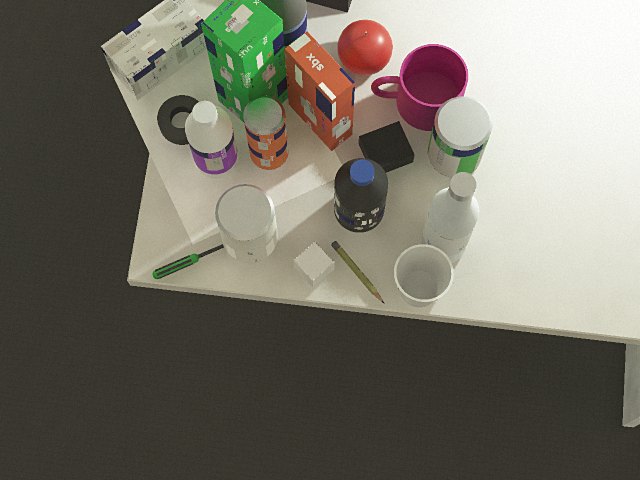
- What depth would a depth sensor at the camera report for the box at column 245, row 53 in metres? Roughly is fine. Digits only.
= 1.3
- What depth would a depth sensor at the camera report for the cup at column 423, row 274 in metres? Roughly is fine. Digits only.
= 1.5
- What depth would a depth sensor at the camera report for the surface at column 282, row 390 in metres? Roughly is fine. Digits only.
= 2.1
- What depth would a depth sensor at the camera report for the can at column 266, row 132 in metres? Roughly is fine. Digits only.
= 1.4
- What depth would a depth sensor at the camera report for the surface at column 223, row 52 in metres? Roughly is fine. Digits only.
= 1.4
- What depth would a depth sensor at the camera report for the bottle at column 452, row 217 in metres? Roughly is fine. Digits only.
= 1.3
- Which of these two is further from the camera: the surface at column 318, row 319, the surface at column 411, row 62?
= surface at column 318, row 319
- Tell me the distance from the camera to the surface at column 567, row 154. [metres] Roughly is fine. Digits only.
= 1.6
